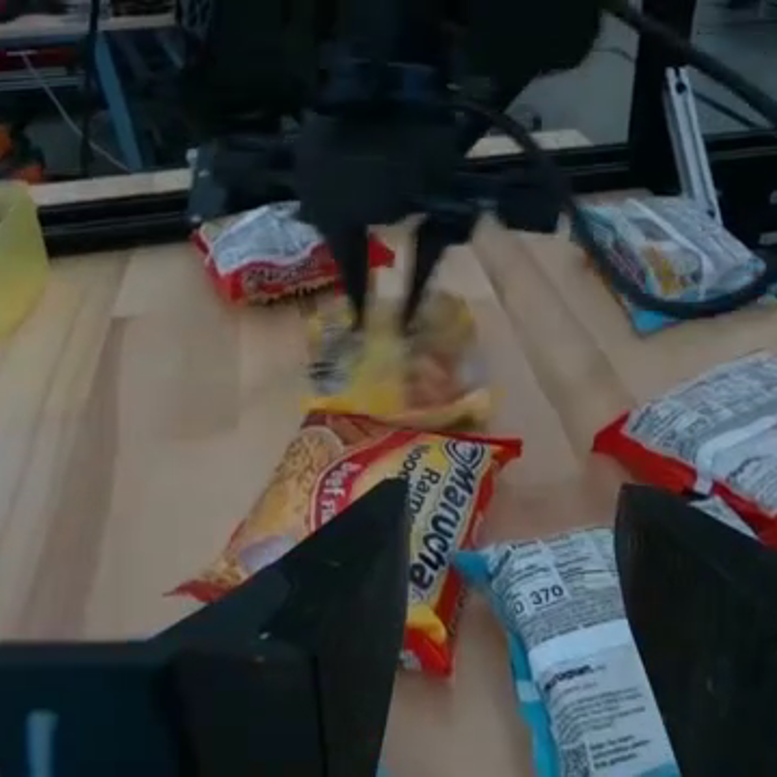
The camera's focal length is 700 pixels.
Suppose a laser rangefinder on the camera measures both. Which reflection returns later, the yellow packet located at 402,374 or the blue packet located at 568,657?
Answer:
The yellow packet.
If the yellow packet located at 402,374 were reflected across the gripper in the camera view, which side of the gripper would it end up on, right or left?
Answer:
Right.
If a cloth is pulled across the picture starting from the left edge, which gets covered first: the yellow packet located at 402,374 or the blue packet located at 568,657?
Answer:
The yellow packet.
